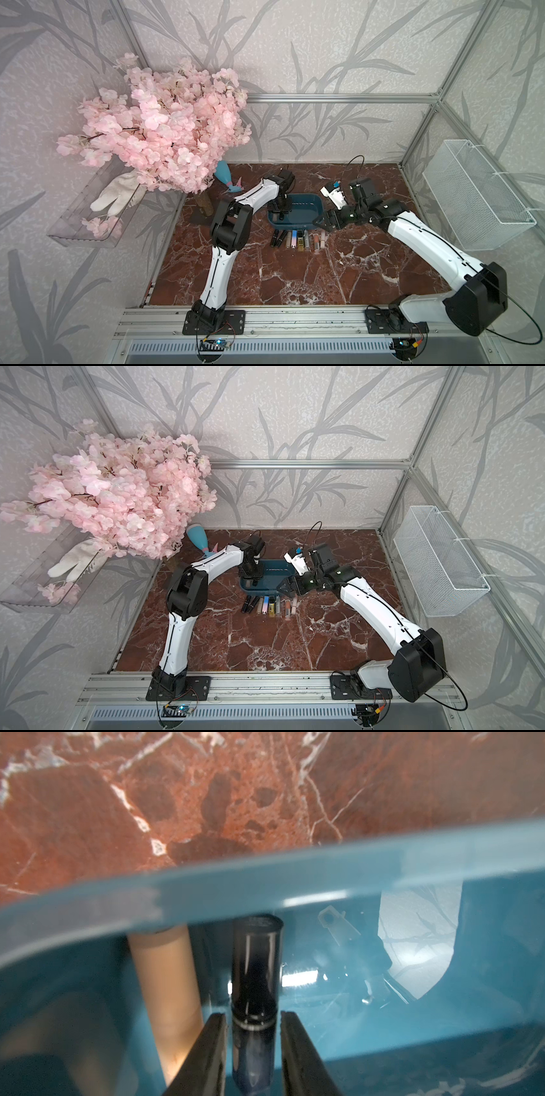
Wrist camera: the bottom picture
The Euclidean distance from the gripper fingertips to the dark glossy lipstick at (255, 970) is 31 millimeters.
Measured sideways from the fingers, the position of the beige tube at (165, 976) is 32 millimeters to the left.
To point right at the beige tube at (165, 976), the image-frame shift for the gripper is up.
